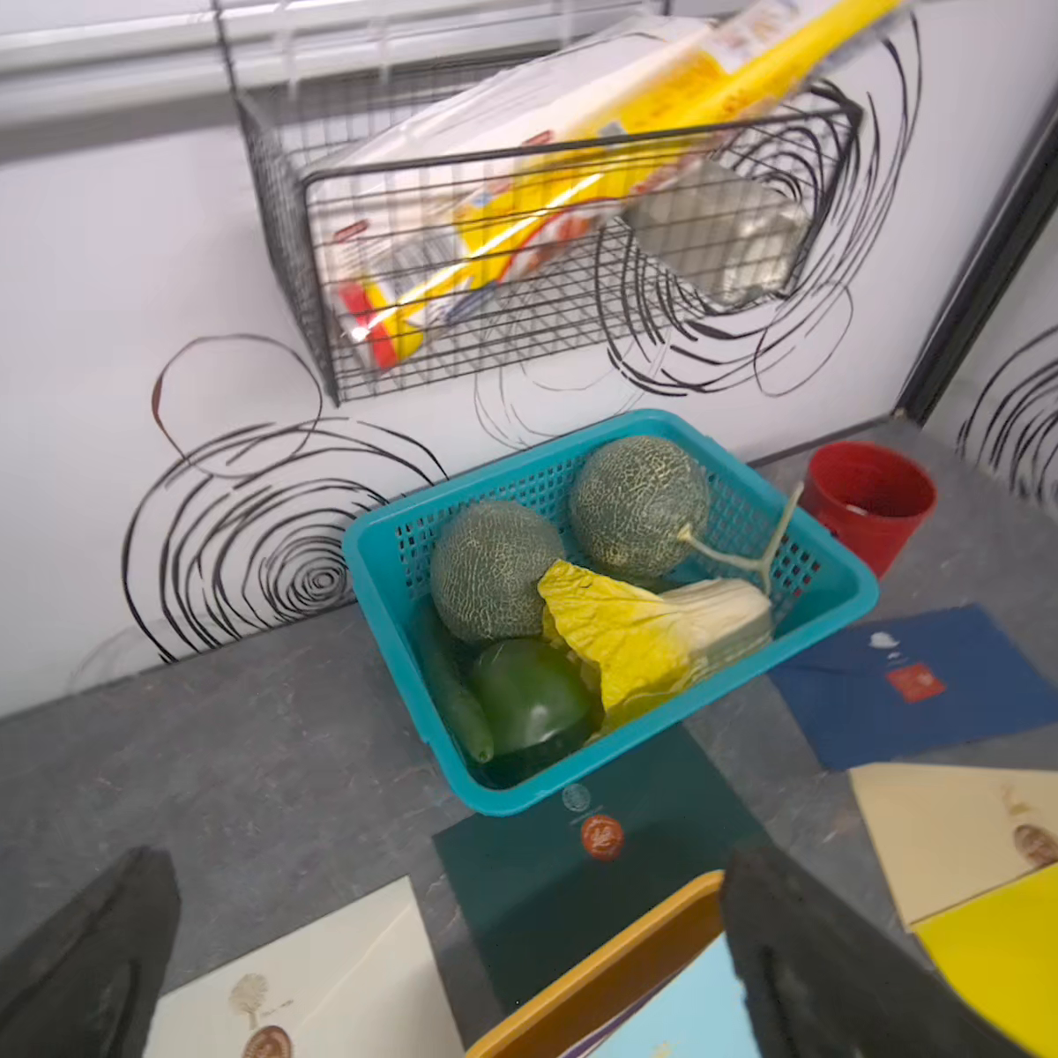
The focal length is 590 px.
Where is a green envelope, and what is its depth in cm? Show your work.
Pixel: (560, 872)
Opposite edges: (470, 926), (713, 765)
Span in the image = √((713 - 470)² + (926 - 765)²) = 291 px
True span ≈ 21.4 cm
Depth = focal length × true span / span in the image = 590 × 21.4 / 291 = 43.4 cm
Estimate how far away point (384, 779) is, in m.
0.465
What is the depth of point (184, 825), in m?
0.451
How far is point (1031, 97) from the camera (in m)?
0.548
